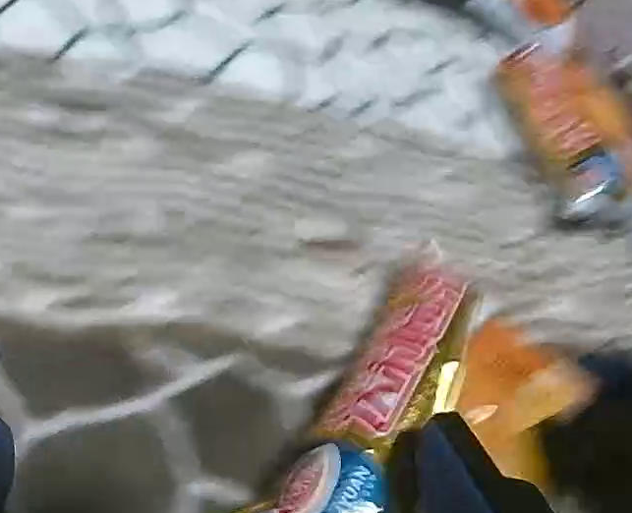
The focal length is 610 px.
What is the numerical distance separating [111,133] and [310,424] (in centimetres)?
9.4

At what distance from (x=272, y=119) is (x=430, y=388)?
10.2 centimetres

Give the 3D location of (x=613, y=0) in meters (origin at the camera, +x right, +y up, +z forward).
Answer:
(0.183, 0.149, 0.308)

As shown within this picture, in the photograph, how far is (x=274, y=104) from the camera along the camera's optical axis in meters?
0.20

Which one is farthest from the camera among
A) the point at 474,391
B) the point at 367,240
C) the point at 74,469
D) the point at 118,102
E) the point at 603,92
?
the point at 603,92

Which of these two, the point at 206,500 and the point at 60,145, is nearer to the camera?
the point at 206,500

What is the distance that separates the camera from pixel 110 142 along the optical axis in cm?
15.7

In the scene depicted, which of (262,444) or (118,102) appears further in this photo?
(118,102)

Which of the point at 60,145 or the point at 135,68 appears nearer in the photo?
the point at 60,145

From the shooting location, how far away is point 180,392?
13.4 cm

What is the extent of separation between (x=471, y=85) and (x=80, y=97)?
17.8cm

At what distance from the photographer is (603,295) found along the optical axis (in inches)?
9.51

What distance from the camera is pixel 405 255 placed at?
0.627 ft

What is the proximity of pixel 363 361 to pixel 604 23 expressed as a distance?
0.29m

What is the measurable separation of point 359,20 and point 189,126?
114 millimetres

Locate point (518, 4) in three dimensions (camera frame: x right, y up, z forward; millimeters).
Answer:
(110, 130, 288)

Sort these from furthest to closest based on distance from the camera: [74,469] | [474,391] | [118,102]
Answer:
[118,102] → [474,391] → [74,469]

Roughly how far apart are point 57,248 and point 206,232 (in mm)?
40

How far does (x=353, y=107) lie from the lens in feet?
0.71

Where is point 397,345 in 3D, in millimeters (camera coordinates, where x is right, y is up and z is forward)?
(20, -21, 143)

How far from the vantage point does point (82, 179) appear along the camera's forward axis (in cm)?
14.7

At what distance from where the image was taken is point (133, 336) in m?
0.14

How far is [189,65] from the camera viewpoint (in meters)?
0.19
